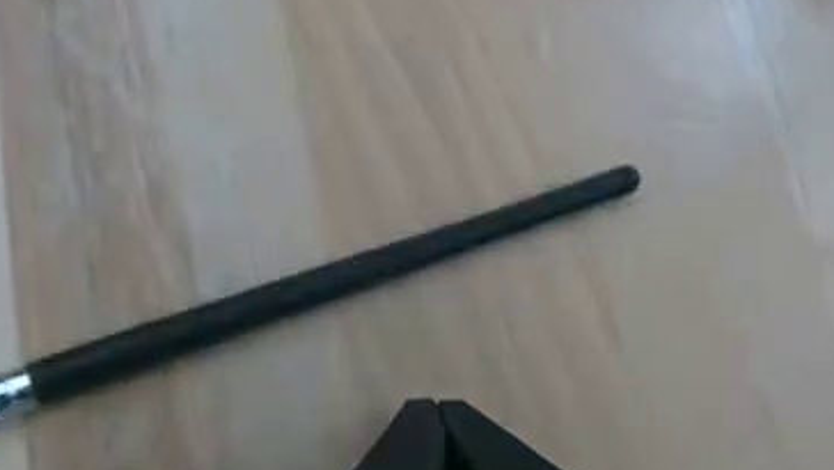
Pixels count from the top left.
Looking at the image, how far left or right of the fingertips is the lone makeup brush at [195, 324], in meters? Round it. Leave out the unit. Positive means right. -0.03
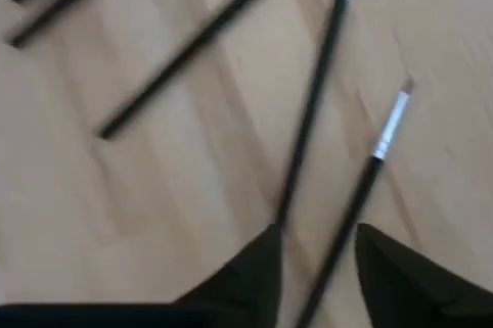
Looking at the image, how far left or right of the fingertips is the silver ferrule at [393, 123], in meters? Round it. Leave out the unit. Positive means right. 0.04
